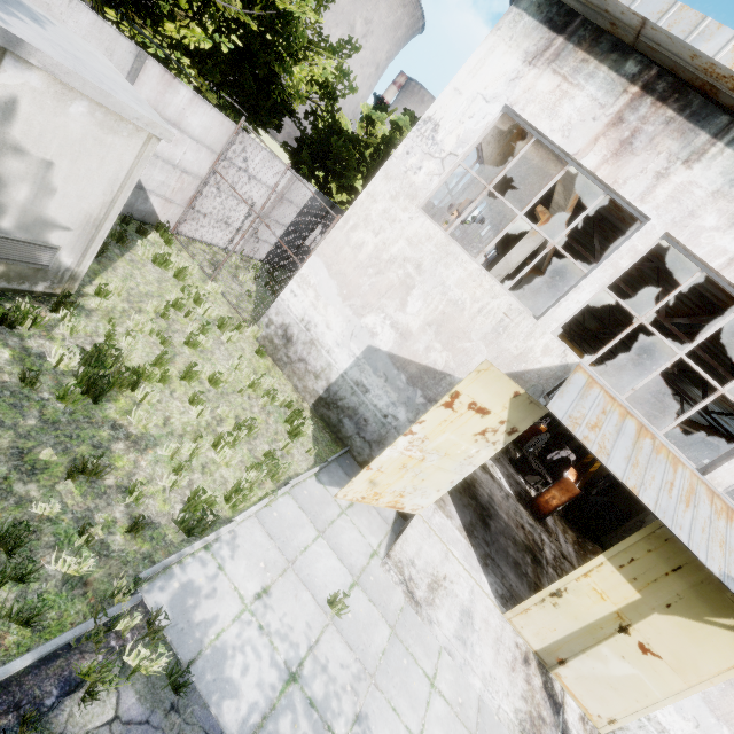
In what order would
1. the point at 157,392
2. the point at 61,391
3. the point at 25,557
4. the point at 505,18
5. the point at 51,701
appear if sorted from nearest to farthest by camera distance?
the point at 51,701 < the point at 25,557 < the point at 61,391 < the point at 157,392 < the point at 505,18

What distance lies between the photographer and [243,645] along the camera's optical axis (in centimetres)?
451

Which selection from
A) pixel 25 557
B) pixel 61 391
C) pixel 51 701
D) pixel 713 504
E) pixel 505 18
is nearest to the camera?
pixel 51 701

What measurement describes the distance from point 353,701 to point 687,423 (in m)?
25.5

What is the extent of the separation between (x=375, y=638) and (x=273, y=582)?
2025 millimetres

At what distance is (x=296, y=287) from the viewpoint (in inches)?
382

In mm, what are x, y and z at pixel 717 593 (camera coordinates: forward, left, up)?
(6797, -6489, -4195)

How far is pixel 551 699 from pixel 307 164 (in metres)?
19.0

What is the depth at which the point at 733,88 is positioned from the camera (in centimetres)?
606

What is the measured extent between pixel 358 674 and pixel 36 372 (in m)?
6.10

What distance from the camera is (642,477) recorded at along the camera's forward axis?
609cm

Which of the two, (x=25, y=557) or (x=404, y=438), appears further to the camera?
(x=404, y=438)

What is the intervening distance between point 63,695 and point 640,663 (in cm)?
958

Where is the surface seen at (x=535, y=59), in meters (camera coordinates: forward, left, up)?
(7.38, -3.38, 6.19)

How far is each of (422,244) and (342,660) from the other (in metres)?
7.86

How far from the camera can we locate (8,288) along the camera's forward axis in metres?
5.72

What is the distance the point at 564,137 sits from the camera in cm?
727

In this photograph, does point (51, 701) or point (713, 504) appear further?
point (713, 504)

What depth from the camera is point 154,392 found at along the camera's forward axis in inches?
238

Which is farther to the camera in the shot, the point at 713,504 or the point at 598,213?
the point at 598,213

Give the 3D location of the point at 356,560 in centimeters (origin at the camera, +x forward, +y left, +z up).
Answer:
(689, 20, -363)

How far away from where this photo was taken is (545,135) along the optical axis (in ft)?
24.3

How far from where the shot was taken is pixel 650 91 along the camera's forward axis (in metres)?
6.73
